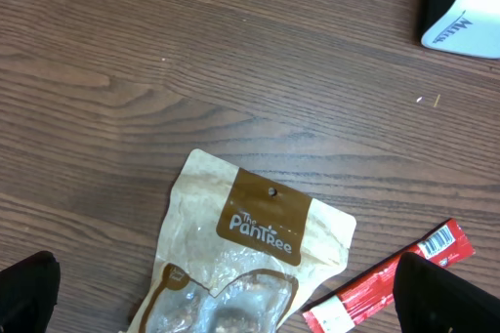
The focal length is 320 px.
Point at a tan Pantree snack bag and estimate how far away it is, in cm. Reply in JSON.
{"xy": [255, 239], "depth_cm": 24.6}
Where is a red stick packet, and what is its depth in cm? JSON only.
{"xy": [359, 299], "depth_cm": 26.6}
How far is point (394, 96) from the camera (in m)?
0.291
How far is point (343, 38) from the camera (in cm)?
29.3
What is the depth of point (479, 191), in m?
0.286
